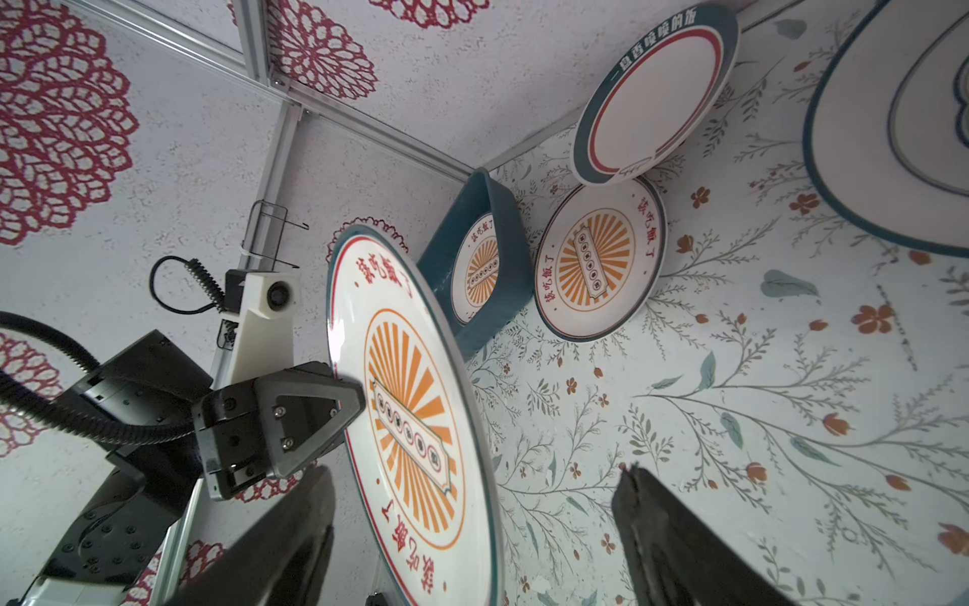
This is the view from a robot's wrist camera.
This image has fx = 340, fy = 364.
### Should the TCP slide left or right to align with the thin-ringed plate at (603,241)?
right

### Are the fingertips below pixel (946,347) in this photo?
yes

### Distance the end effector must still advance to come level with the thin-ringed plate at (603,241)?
29.6cm

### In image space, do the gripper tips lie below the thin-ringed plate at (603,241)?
yes

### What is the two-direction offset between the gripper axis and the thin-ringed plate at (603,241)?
13.9cm to the right / 3.1cm down

